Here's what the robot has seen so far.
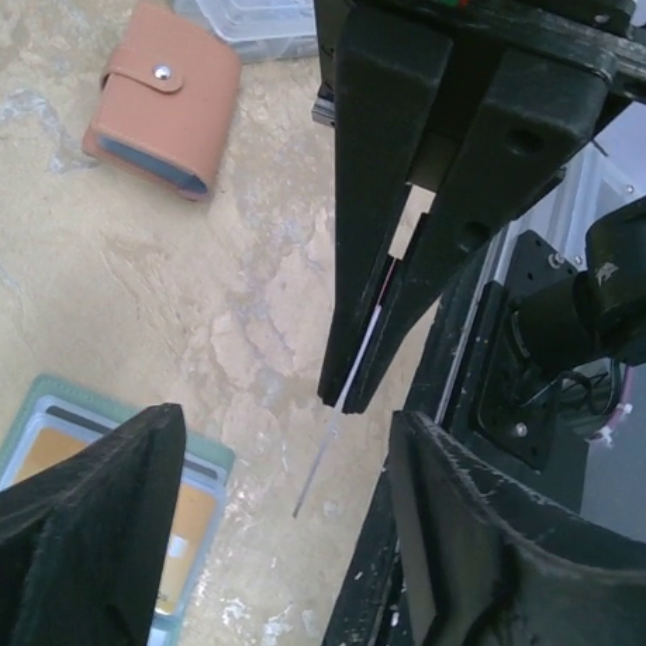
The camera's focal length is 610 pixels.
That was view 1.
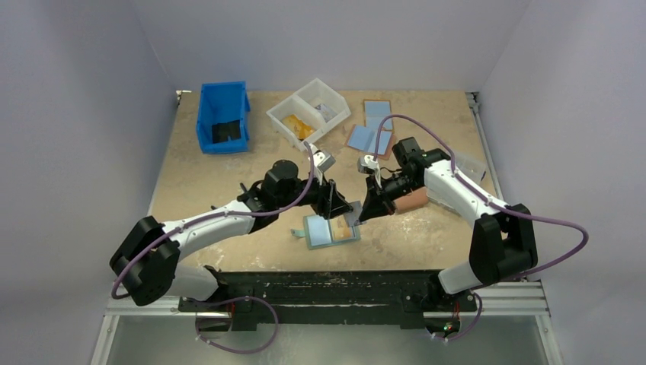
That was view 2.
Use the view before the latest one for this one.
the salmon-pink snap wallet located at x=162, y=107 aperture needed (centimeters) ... 7.6
